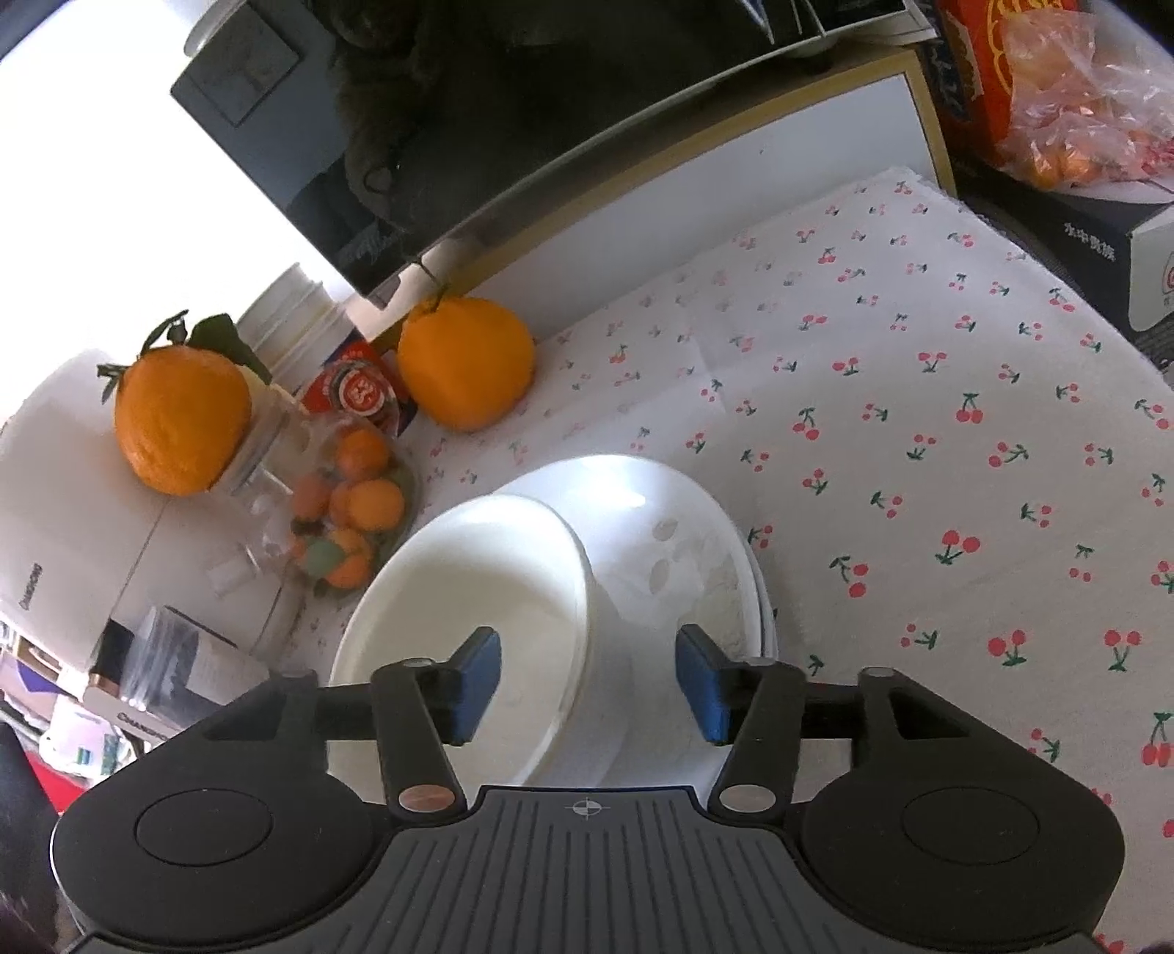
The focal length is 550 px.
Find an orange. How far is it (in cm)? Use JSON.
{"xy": [465, 362], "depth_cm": 33.6}
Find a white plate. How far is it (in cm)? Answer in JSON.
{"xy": [720, 557], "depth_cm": 16.5}
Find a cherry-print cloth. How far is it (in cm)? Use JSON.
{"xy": [954, 456], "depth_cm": 17.9}
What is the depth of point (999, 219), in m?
0.412
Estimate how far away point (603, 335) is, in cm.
36.9
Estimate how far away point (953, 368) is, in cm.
19.9
